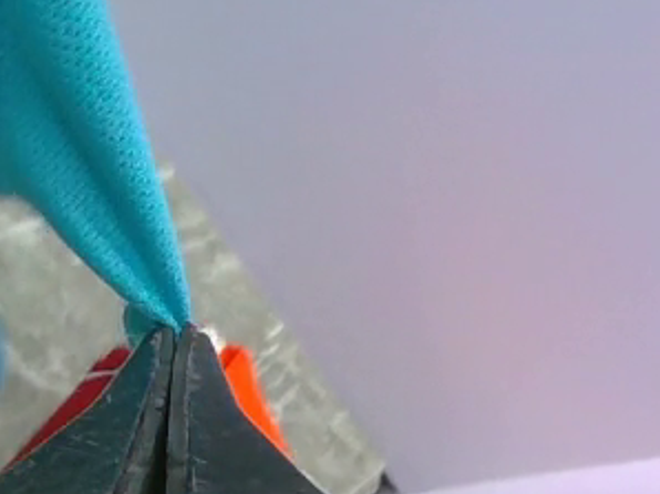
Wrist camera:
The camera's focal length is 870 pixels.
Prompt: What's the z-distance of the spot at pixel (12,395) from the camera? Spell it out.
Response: fifty-four centimetres

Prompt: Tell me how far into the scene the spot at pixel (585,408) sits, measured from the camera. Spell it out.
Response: sixty-eight centimetres

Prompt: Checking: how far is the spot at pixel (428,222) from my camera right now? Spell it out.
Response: sixty-five centimetres

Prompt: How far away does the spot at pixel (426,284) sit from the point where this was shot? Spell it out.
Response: sixty-eight centimetres

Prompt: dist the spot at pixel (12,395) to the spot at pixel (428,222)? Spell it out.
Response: thirty-one centimetres

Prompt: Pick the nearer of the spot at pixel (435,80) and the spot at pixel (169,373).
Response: the spot at pixel (169,373)

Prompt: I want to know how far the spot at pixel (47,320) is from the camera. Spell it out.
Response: fifty-eight centimetres

